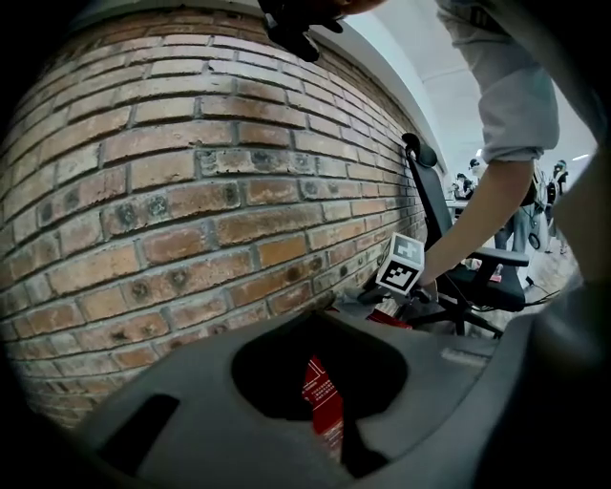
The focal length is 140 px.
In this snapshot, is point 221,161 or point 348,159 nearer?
point 221,161

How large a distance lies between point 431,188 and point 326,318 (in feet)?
2.797

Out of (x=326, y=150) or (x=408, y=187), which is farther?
(x=408, y=187)

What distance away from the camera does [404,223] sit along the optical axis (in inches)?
27.77

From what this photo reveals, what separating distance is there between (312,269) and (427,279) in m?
0.251

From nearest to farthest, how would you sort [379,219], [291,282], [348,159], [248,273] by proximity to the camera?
1. [248,273]
2. [291,282]
3. [348,159]
4. [379,219]

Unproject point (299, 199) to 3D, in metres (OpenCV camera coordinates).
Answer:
(-0.019, -0.097, 0.307)

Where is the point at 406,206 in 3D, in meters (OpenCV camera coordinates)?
(0.556, -0.207, 0.713)

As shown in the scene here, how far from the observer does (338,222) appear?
1.271ft

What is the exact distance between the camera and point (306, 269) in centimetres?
34.0

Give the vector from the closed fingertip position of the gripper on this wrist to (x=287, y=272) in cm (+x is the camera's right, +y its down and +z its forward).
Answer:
(-5.2, 1.1, 20.0)

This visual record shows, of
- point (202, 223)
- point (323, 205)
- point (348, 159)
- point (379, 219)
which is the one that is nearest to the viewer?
point (202, 223)

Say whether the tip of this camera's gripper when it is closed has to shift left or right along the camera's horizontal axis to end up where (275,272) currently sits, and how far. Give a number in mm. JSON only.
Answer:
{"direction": "left", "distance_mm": 76}

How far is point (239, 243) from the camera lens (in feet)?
0.797

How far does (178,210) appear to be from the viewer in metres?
0.178

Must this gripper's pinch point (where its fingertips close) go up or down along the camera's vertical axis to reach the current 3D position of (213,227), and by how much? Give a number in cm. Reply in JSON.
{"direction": "up", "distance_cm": 7.9}

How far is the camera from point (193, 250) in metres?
0.198

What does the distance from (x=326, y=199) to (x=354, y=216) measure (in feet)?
0.408

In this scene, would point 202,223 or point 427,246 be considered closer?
point 202,223

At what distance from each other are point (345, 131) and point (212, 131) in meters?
0.371

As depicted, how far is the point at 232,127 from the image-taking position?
0.204 meters

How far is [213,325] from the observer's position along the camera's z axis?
0.732 feet

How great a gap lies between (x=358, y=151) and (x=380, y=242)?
0.350 m

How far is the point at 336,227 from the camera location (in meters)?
0.385

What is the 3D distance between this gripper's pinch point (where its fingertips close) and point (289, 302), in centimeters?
23.2

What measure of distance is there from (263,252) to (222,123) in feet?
0.839

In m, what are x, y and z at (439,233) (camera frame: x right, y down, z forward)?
(0.576, -0.043, 0.502)
